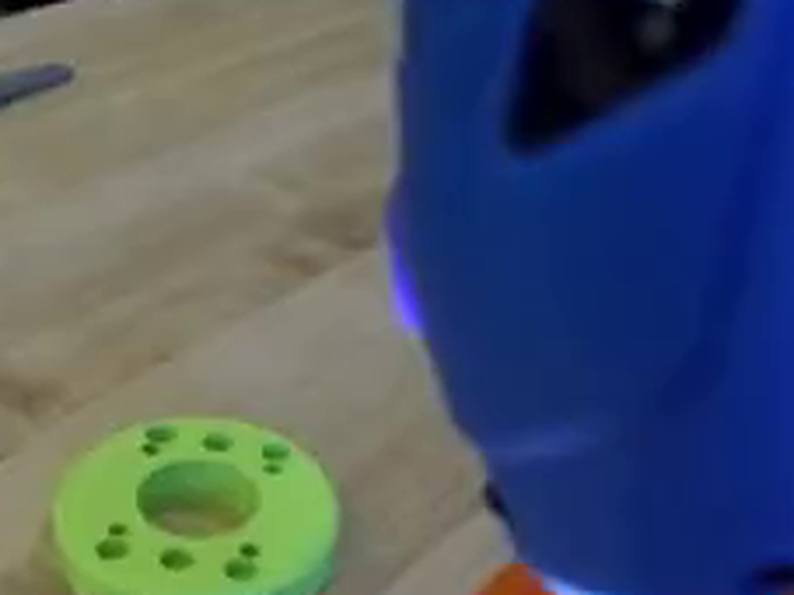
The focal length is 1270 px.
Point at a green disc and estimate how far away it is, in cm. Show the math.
Location: (201, 519)
Endpoints: (54, 528), (337, 528)
Size in the image = 337 - 54 = 283 px
True size: about 8.6 cm
Depth = focal length * true size / size in the image = 1270 * 8.6 / 283 = 38.6 cm
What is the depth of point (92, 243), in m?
0.55
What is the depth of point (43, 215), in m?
0.57
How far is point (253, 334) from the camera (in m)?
0.51
